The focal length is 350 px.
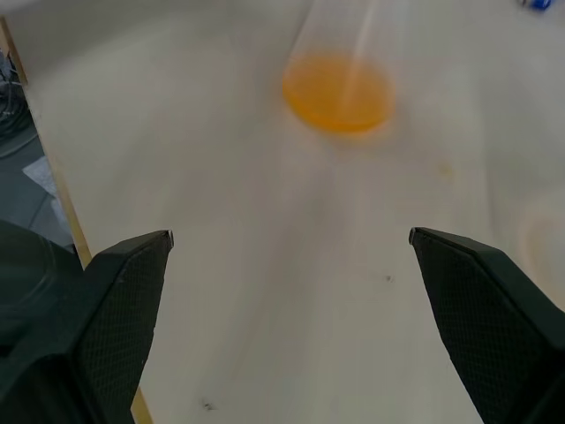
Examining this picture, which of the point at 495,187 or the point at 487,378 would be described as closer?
the point at 487,378

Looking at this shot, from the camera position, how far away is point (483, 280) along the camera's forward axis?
0.07 m

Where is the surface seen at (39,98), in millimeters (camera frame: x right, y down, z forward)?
(-167, -80, 243)

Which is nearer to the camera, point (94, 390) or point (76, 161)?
point (94, 390)

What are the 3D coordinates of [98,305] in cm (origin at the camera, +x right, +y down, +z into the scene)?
(-3.1, 1.6, 6.1)

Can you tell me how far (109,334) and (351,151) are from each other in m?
0.20

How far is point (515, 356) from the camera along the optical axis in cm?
6.1

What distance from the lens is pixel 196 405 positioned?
5.55 inches

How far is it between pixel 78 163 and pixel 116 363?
187mm

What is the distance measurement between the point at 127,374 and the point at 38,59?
28.8 centimetres

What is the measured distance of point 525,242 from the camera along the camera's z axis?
215mm

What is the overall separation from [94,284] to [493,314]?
7.6cm

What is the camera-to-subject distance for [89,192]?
0.21 metres

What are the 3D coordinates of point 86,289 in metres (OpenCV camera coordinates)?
(-0.035, 0.014, 0.064)

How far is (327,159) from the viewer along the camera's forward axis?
0.23 metres

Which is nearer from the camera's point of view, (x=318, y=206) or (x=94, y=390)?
(x=94, y=390)

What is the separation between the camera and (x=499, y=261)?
71mm

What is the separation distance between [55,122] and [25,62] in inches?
2.88

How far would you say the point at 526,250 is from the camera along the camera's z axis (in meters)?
0.21

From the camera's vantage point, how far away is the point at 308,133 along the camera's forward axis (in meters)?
0.24

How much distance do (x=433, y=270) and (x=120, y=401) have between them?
7.7 cm
